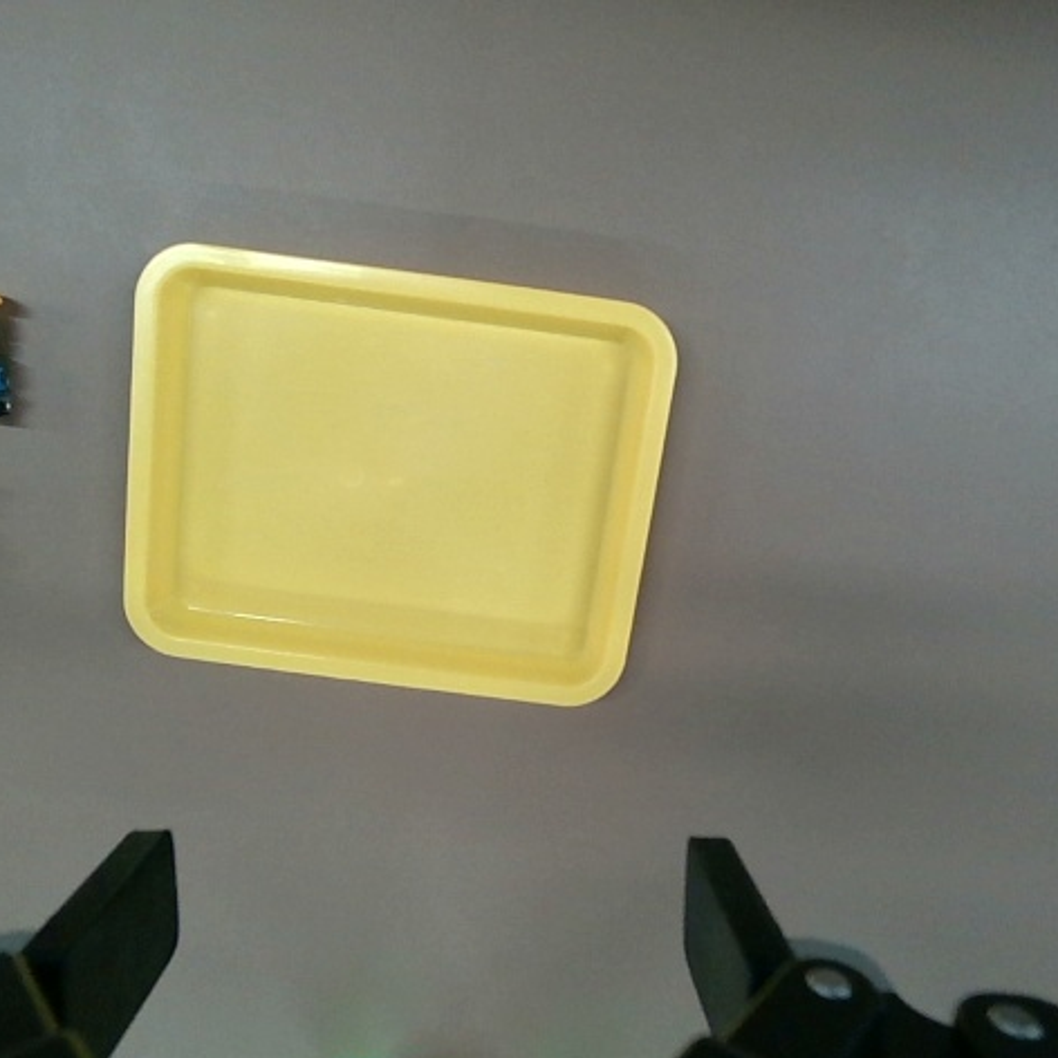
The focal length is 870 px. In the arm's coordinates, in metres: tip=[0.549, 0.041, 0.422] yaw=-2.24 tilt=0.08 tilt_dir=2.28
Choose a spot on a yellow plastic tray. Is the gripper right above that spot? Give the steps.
Yellow plastic tray: pixel (395, 469)
Where the gripper would land: (486, 508)
Gap right in the image ≈ -0.059 m
Gap up in the image ≈ 0.026 m
Image right, in the arm's axes = (cos(yaw), sin(yaw)) = (cos(-2.24), sin(-2.24)) = (-0.620, -0.784)
Image up, in the arm's axes = (-sin(yaw), cos(yaw)) = (0.784, -0.620)
Move = gap right × image right + gap up × image up = -0.059 × (-0.620, -0.784) + 0.026 × (0.784, -0.620) = (0.057, 0.030) m
New position = tip + move = (0.549, 0.041) + (0.057, 0.030) = (0.606, 0.071) m
Distance to move = √(0.057² + 0.030²) = 0.064 m
Lined up (within 0.02 m)? 0.064 ≥ 0.02, so no
